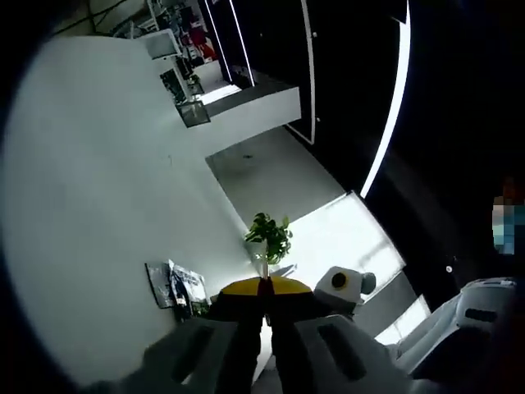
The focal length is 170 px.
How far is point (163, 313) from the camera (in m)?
0.151
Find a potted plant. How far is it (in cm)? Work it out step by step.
Position in the image: (265, 231)
Edge pixels: (246, 235), (290, 243)
Span in the image = sqrt((290 - 246)^2 + (243 - 235)^2) = 45 px
Real span ≈ 32.0 cm
Distance = focal length * real span / span in the image = 170 * 32.0 / 45 = 120.9 cm
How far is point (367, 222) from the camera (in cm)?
263.0
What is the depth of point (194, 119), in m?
1.885
